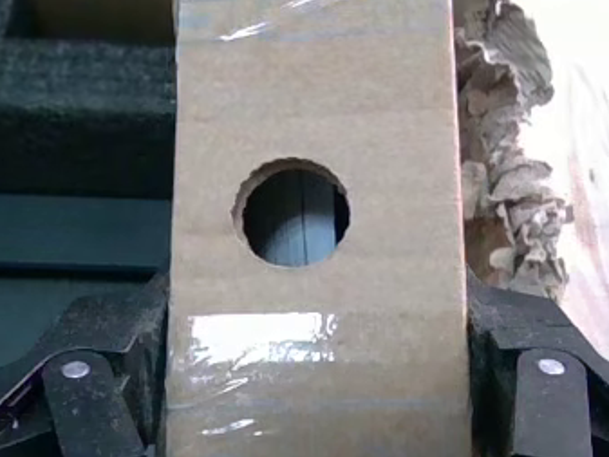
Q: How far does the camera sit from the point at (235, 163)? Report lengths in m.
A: 0.138 m
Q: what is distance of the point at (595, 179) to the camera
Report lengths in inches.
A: 49.3 in
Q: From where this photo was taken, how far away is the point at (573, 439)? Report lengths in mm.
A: 98 mm
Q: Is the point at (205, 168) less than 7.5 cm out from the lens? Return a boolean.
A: false
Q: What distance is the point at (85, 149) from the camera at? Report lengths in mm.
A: 375 mm
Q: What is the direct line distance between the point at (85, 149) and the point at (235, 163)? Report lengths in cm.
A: 25.6 cm
